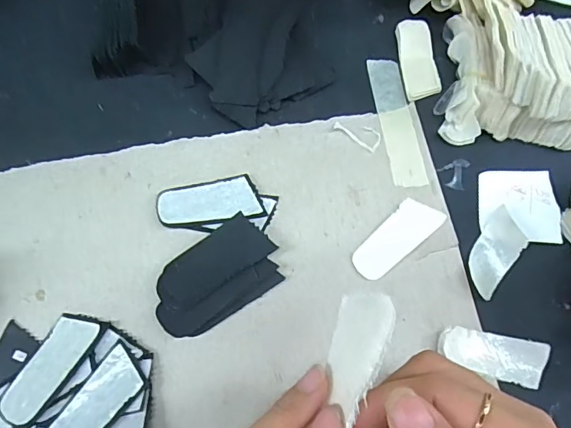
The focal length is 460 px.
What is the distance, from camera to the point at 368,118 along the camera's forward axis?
348 mm

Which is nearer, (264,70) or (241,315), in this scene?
(241,315)

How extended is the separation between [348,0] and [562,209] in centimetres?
23.0

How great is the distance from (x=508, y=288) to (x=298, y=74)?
0.207 metres

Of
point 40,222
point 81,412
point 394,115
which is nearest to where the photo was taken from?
point 81,412

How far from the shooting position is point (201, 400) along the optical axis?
0.288m

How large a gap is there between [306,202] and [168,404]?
0.528 feet

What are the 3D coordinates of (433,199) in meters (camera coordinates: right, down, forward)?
(0.103, -0.010, 0.327)

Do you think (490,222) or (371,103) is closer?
(490,222)

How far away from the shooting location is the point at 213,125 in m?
0.343

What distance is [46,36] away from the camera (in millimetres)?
358

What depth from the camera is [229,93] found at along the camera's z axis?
0.336 metres

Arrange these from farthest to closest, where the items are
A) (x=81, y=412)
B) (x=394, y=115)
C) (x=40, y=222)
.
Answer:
(x=394, y=115) > (x=40, y=222) > (x=81, y=412)

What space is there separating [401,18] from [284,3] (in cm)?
10.0

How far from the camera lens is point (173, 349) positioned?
29.5cm

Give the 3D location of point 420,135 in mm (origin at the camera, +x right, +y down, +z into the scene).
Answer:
(99, -58, 344)

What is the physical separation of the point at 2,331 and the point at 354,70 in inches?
12.20

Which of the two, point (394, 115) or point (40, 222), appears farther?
point (394, 115)

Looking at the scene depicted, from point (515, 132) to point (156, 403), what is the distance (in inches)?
12.22

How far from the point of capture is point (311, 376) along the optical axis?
0.197 meters

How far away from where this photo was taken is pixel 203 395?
11.37 inches

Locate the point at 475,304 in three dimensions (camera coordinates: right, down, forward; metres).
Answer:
(0.125, 0.059, 0.308)

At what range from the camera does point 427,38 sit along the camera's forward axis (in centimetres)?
36.5
